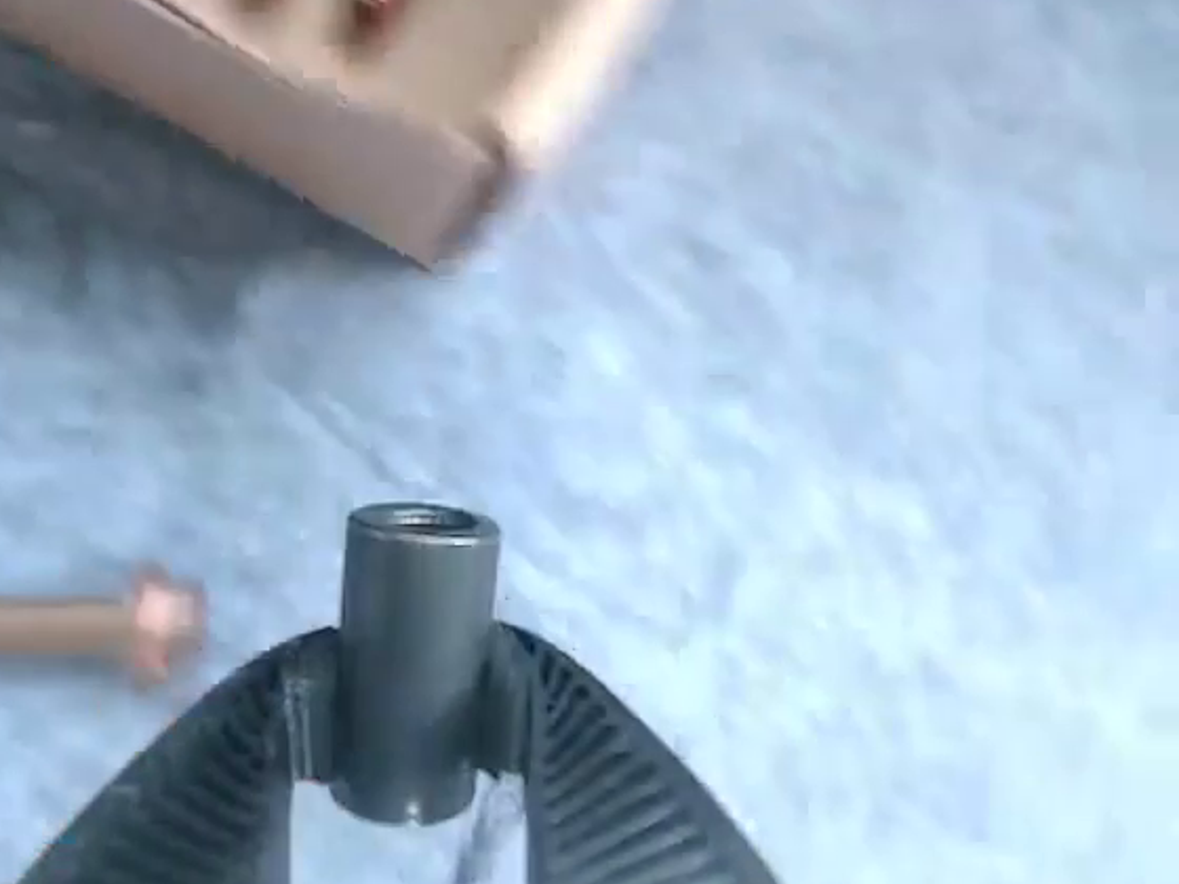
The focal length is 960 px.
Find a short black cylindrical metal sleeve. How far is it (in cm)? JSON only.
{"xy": [417, 581], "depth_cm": 11.0}
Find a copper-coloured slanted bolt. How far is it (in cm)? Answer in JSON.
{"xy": [142, 630], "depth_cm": 15.3}
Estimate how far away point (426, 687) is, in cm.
11.2
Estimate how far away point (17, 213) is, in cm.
15.5
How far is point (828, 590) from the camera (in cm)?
18.3
